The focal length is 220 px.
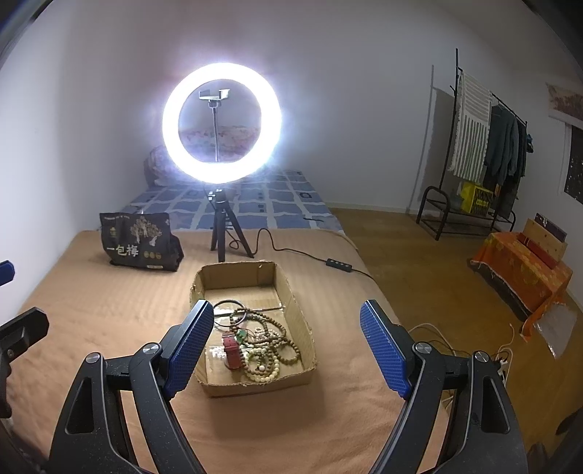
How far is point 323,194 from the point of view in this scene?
1821mm

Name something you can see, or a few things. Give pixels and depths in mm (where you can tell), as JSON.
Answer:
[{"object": "orange-draped stand", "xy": [525, 274]}, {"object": "small tripod", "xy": [220, 222], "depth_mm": 489}, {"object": "clothes rack", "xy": [477, 153]}, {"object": "thin dark bangle", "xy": [228, 310]}, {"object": "shallow cardboard box", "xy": [292, 303], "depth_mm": 381}, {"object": "red-strapped watch", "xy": [233, 352], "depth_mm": 275}]

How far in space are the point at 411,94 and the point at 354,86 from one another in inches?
21.81

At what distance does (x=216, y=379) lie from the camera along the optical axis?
0.277m

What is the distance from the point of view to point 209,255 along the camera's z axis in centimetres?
57.9

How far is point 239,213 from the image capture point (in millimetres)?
868

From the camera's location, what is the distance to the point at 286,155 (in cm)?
161.6

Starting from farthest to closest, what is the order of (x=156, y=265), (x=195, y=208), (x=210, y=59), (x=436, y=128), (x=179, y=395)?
(x=436, y=128) > (x=210, y=59) > (x=195, y=208) > (x=156, y=265) > (x=179, y=395)

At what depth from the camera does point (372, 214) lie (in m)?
1.858

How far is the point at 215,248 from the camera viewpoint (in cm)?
60.5

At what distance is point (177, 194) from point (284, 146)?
2.989ft

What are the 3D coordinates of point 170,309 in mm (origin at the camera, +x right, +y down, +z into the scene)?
(-235, 134, 394)

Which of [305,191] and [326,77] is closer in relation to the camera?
[305,191]

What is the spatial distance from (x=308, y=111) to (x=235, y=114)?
536mm

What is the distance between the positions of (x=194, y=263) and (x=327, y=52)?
5.592 feet

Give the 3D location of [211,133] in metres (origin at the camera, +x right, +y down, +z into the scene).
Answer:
(-0.410, -0.582, 1.057)

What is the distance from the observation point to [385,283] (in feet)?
3.508

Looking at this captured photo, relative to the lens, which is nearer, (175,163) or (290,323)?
(290,323)
